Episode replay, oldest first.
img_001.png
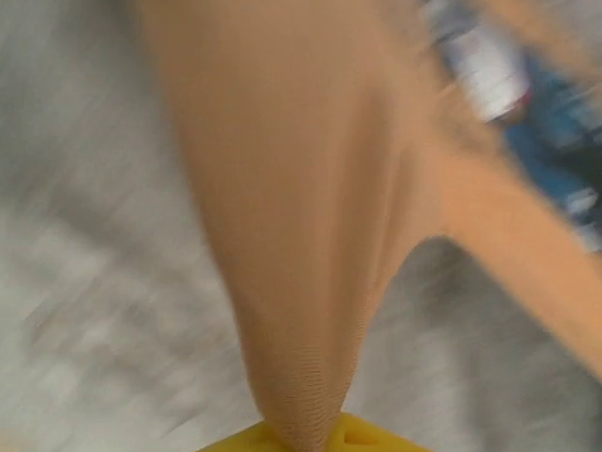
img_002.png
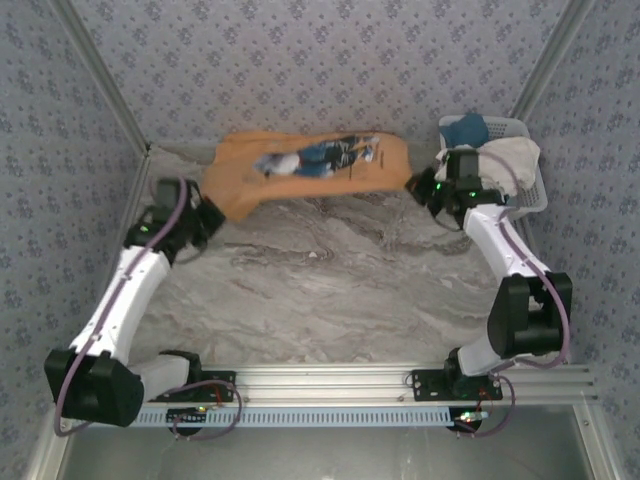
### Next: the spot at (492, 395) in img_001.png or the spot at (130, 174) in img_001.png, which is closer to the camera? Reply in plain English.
It looks like the spot at (130, 174) in img_001.png is nearer.

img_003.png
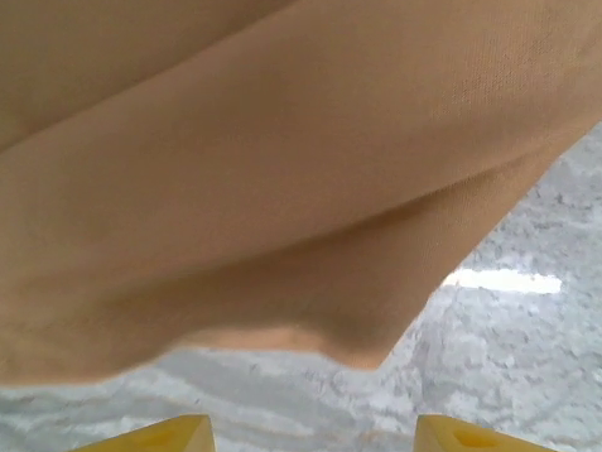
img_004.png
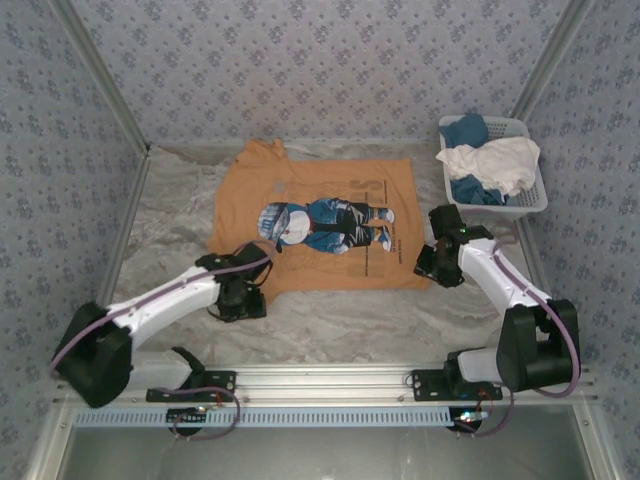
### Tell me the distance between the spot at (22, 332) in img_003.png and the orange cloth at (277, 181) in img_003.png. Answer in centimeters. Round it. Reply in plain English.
The distance is about 7 centimetres.

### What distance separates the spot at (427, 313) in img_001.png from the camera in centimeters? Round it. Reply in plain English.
Estimated at 41 centimetres.

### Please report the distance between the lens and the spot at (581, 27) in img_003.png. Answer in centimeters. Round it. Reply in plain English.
About 10 centimetres.

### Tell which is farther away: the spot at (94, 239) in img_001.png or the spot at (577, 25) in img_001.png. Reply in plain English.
That would be the spot at (577, 25) in img_001.png.

